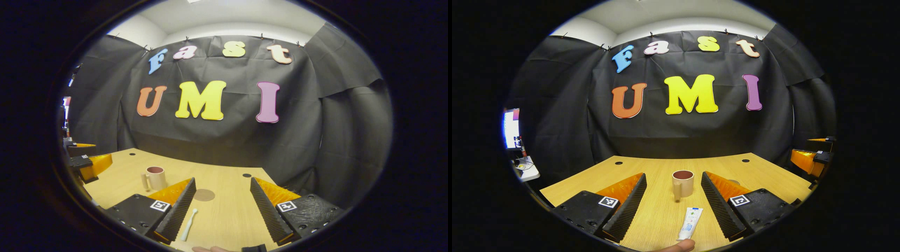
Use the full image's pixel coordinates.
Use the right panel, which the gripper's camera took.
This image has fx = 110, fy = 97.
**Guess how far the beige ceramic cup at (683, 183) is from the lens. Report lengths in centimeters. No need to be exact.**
31cm

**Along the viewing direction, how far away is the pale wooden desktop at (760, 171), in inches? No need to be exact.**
16in

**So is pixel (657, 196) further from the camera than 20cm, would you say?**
yes

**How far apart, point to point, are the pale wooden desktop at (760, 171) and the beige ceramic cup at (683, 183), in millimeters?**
414mm

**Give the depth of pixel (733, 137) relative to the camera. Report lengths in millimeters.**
687mm

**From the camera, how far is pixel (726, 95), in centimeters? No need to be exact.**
66cm

